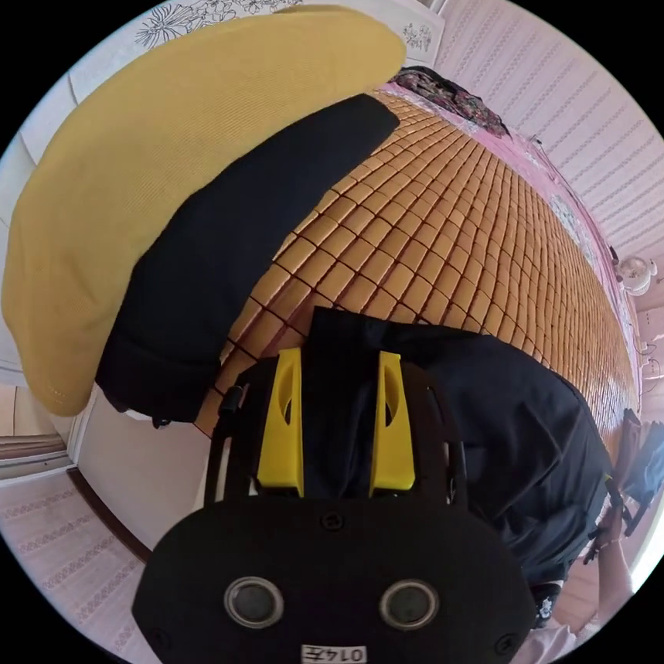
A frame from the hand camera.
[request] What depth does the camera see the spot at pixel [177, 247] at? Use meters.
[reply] Around 0.075 m.
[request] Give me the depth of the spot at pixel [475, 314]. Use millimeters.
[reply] 183 mm.
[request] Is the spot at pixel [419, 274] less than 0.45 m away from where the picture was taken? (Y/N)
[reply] Y
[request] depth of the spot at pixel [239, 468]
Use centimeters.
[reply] Close to 6.0 cm.
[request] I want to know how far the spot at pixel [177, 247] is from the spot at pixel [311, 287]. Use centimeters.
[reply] About 10.7 cm apart.
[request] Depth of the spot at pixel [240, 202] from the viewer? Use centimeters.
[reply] 8.4 cm.
